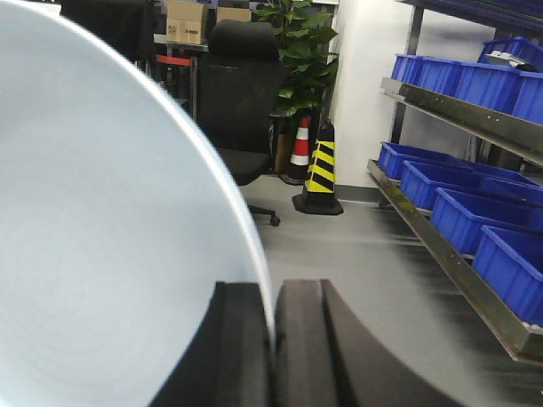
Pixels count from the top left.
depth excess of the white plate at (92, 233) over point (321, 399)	0.08 m
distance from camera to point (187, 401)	0.07 m
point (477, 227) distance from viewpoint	1.62 m
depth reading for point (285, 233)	2.62 m
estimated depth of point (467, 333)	1.94 m
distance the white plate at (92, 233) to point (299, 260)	2.22 m
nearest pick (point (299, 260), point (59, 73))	point (59, 73)
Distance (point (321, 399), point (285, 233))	2.55 m
